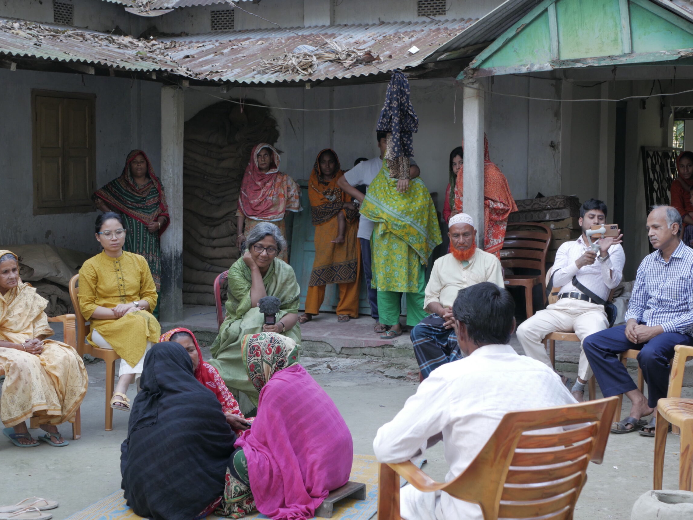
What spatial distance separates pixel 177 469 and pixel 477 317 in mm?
1645

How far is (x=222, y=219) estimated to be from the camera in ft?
29.9

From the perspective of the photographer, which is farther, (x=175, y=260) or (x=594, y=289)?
(x=175, y=260)

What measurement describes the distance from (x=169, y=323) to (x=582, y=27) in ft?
15.8

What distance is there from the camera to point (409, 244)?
295 inches

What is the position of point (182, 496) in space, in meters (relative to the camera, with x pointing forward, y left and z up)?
(3.64, 0.74, -1.06)

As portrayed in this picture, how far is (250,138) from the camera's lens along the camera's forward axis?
29.8ft

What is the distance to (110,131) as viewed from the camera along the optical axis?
380 inches

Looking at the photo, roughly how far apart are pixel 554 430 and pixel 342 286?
18.8 ft

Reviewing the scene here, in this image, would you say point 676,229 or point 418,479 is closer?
point 418,479

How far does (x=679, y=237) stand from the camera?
5.12 m

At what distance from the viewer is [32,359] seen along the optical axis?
4.87 m

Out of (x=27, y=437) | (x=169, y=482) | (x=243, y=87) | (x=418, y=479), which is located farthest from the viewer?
(x=243, y=87)

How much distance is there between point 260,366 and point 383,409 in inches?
85.7

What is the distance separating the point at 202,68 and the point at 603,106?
13.9ft

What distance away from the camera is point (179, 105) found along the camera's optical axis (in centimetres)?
821

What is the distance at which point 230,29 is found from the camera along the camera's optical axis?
926 centimetres

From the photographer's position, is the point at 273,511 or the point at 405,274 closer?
the point at 273,511

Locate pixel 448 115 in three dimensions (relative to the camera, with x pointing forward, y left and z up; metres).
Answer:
(8.17, -1.03, 1.45)

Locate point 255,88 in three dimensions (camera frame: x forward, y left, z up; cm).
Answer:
(905, 101, 192)

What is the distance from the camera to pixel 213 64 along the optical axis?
804 cm

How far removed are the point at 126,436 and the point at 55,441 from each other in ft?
1.47

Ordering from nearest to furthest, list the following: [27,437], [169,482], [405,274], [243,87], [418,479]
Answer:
[418,479], [169,482], [27,437], [405,274], [243,87]
